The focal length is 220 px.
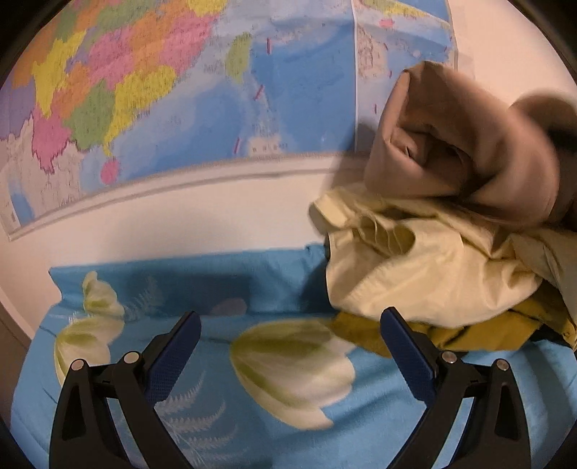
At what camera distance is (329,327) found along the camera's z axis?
206 mm

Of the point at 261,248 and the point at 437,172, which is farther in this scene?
the point at 261,248

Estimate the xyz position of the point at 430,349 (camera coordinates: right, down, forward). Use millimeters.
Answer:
(56, 39, 68)

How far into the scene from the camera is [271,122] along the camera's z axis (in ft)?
0.573

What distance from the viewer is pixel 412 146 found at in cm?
12.3

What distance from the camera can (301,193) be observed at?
0.719 ft

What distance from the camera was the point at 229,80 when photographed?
14.7 centimetres

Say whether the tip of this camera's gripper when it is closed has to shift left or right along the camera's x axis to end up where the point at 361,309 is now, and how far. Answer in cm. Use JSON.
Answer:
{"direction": "right", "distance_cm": 5.2}

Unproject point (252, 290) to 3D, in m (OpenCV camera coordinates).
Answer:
(-0.043, 0.048, 0.263)

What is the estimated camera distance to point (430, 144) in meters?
0.120

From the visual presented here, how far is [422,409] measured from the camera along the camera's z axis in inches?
5.19

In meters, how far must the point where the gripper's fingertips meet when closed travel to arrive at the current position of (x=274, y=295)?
0.134

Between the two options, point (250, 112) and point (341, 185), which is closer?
point (250, 112)

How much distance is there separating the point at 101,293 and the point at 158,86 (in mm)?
330

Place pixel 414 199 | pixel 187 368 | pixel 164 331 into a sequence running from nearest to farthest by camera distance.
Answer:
pixel 414 199, pixel 187 368, pixel 164 331

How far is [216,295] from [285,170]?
16.9 centimetres

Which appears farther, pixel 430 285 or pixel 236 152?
pixel 236 152

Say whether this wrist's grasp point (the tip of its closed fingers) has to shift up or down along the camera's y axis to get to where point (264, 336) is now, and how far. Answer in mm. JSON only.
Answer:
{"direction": "down", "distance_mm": 50}

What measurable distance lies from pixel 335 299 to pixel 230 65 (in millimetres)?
217

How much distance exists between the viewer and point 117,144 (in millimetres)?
169

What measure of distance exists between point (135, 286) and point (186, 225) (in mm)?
143

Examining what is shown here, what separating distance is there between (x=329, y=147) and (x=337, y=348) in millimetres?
191

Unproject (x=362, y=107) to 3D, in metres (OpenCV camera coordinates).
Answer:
(0.068, -0.132, 0.167)

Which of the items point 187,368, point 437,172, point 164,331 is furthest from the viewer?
point 164,331

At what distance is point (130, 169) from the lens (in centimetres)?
18.9

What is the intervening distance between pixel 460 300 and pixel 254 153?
21.0 cm

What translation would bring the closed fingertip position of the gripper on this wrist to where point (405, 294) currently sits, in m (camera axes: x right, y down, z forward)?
(0.080, -0.005, 0.005)
